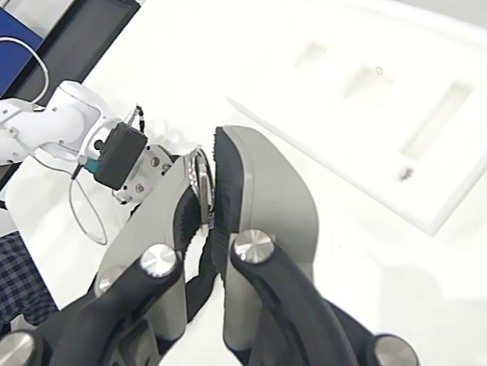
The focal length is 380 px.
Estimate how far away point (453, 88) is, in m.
0.386
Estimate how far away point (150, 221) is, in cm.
10.1
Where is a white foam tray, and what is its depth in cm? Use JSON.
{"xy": [407, 100], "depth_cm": 40.6}
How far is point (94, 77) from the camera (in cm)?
77.5
